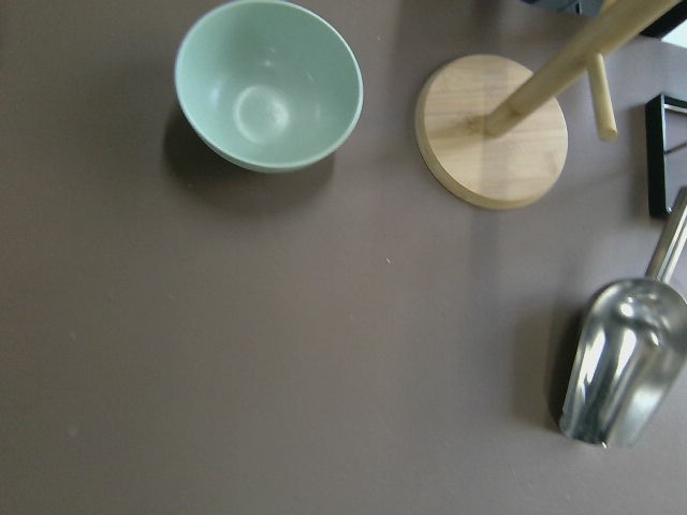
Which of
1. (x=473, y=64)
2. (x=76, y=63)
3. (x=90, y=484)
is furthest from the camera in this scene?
(x=473, y=64)

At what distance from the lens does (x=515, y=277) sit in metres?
0.434

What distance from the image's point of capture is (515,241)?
442 millimetres

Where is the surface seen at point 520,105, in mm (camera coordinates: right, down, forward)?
(143, -123, 406)

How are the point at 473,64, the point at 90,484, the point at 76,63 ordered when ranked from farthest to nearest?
1. the point at 473,64
2. the point at 76,63
3. the point at 90,484

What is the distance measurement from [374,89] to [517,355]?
0.860ft

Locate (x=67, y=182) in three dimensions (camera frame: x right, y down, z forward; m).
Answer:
(-0.205, -0.054, 0.366)

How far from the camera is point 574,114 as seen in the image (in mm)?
488

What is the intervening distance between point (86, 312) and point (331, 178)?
21.1 centimetres

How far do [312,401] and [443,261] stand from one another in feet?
0.520

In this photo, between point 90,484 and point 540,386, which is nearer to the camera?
point 90,484

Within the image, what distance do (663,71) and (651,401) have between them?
0.352 metres

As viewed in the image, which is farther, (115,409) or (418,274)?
(418,274)

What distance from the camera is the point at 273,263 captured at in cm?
38.9

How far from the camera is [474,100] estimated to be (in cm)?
45.3

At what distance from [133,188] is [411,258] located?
8.90 inches

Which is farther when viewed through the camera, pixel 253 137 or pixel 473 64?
pixel 473 64

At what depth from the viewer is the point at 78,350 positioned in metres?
0.345

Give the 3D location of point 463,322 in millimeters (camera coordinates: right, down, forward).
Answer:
(99, 55, 414)

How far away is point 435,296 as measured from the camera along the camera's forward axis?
41.3cm

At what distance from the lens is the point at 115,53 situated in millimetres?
395

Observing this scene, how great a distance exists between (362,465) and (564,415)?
17.1 centimetres

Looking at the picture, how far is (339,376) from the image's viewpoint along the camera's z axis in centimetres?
38.1
